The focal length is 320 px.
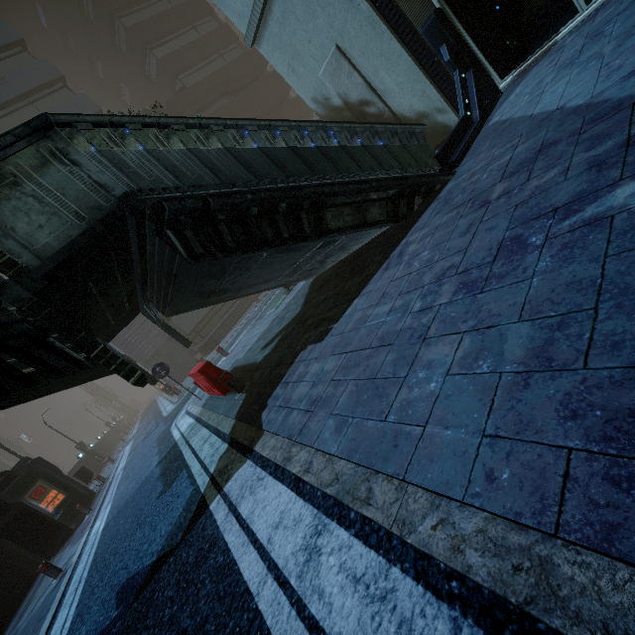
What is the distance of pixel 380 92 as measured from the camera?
29.3 feet

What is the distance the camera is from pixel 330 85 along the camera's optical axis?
9477 mm

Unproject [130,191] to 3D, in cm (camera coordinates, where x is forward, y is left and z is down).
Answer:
(357, 210, -141)

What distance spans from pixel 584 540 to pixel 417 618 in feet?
2.67

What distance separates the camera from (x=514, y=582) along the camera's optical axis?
48.1 inches

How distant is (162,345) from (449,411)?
2578 cm

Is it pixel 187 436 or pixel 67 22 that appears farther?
pixel 67 22

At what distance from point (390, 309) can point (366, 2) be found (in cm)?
836

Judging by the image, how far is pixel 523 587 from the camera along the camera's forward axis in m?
1.19

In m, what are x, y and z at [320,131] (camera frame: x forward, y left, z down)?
(5.07, -0.06, -2.97)

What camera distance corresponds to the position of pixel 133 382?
3.18 metres

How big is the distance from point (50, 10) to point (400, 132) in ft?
135

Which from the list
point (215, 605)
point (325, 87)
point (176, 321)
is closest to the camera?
point (215, 605)

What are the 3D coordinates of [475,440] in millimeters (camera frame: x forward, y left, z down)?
(1737, -866, 670)

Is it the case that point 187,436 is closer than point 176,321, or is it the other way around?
point 187,436

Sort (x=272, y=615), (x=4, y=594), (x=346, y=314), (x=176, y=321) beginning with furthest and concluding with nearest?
(x=176, y=321) > (x=4, y=594) > (x=346, y=314) > (x=272, y=615)

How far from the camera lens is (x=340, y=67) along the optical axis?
8.96 metres

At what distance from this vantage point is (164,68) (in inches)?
1035

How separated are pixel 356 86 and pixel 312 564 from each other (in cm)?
1090

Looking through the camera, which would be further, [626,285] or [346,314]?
[346,314]

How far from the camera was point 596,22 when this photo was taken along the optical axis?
5352 millimetres

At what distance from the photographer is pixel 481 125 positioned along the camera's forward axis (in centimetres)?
642

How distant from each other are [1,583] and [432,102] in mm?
20577
